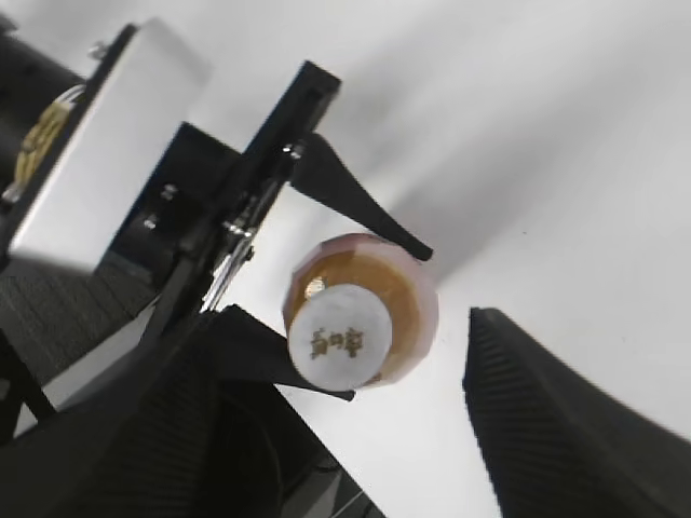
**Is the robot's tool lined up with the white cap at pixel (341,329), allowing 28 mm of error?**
yes

